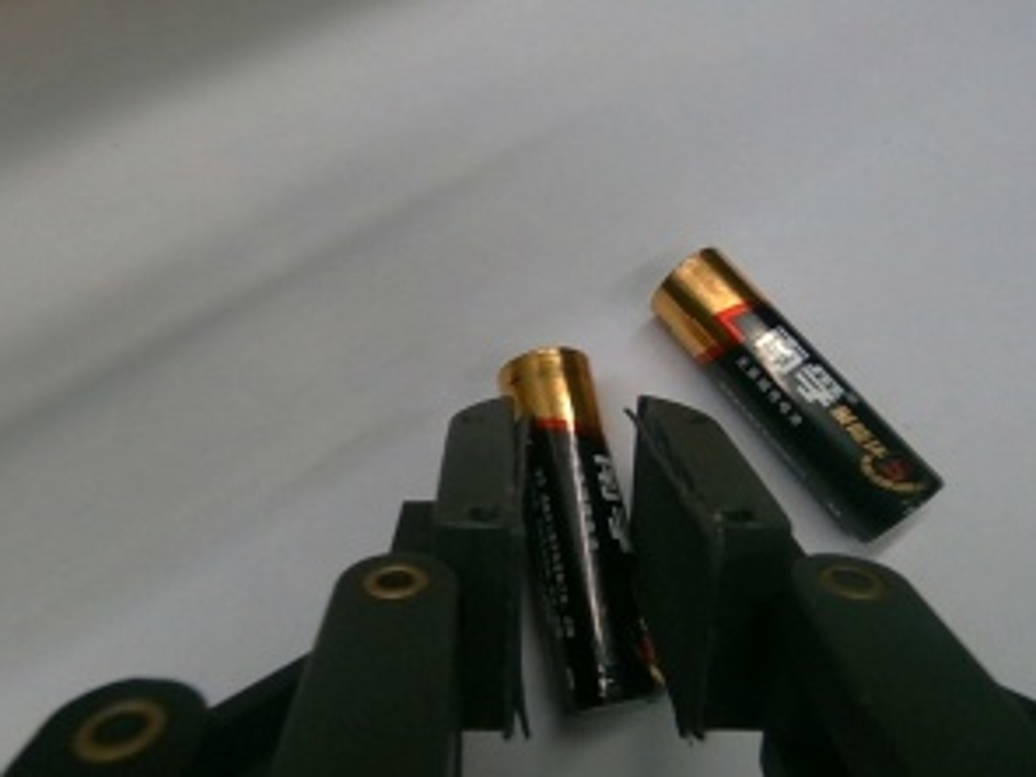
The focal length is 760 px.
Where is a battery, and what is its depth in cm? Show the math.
Pixel: (848, 456)
Opposite edges: (672, 272), (903, 515)
Span in the image = √((903 - 672)² + (515 - 272)²) = 335 px
Physical span ≈ 5.1 cm
Distance = focal length · physical span / span in the image = 760 · 5.1 / 335 = 11.6 cm
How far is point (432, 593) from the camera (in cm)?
6.7
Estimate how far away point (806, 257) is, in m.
0.135
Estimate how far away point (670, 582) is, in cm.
8.3
